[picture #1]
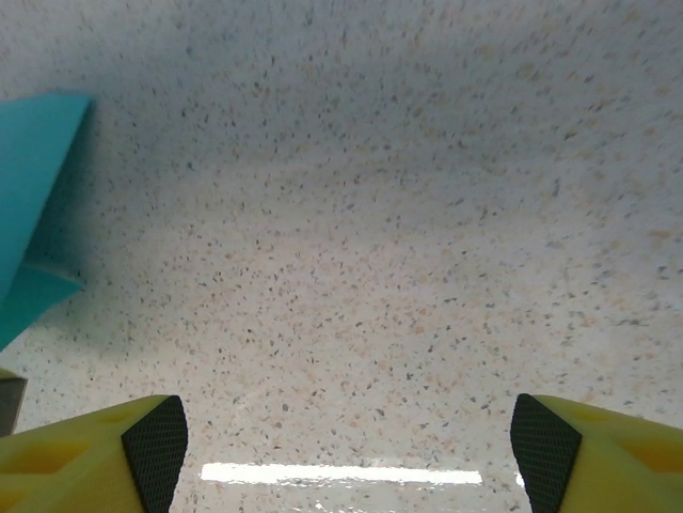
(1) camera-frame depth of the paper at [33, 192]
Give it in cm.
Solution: roughly 23.7 centimeters
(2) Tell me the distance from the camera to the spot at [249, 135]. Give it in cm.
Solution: roughly 22.9 centimeters
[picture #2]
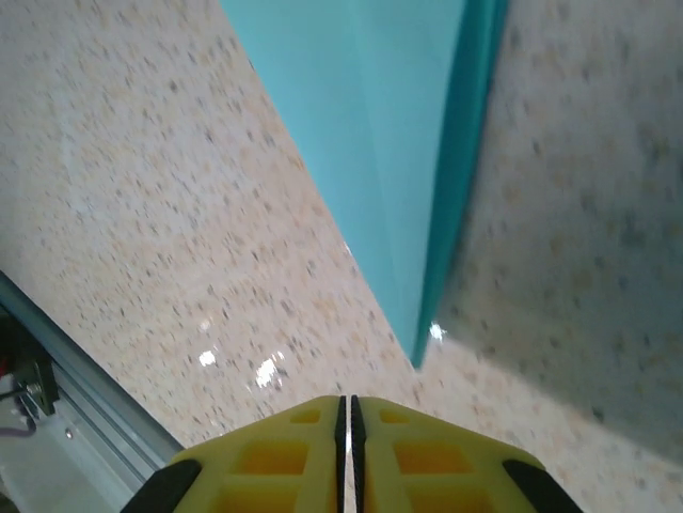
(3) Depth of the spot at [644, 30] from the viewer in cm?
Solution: roughly 6.9 centimeters
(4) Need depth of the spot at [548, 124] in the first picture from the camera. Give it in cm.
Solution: roughly 18.8 centimeters
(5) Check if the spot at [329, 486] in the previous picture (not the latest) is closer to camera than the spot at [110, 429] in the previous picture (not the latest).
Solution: no
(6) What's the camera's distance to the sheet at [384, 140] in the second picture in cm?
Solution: roughly 9.8 centimeters
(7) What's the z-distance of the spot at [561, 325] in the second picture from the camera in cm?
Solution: roughly 9.1 centimeters
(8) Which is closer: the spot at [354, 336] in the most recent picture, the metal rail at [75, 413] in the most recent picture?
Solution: the spot at [354, 336] in the most recent picture
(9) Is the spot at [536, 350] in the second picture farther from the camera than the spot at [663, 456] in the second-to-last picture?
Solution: yes
